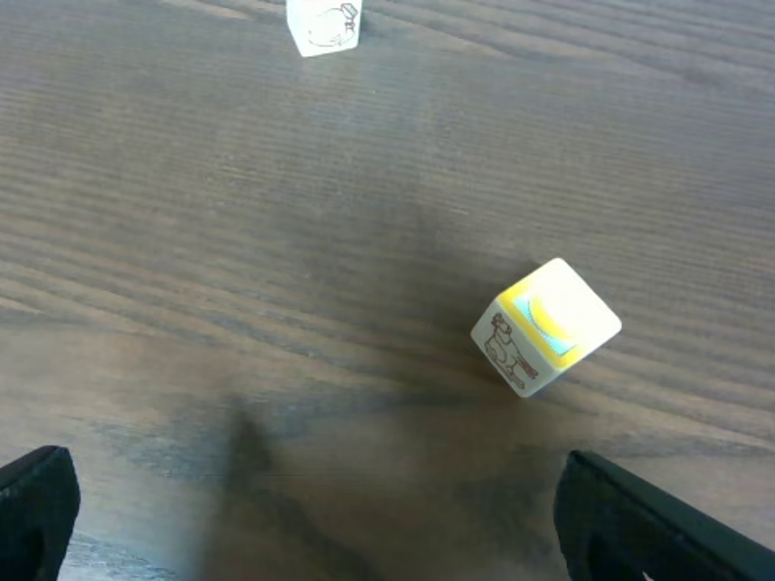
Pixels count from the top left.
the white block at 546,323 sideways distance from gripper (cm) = 7.4 to the right
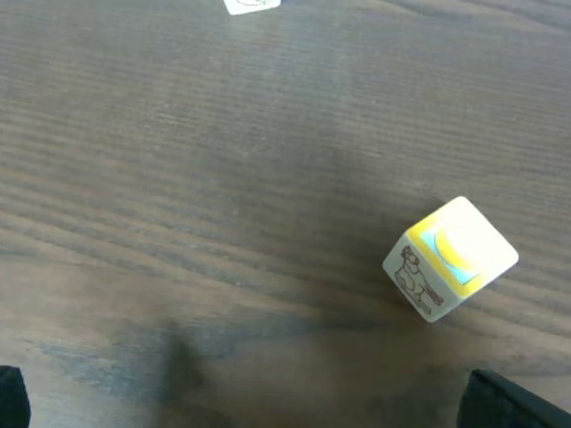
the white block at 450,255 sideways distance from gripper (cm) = 7.4 to the right
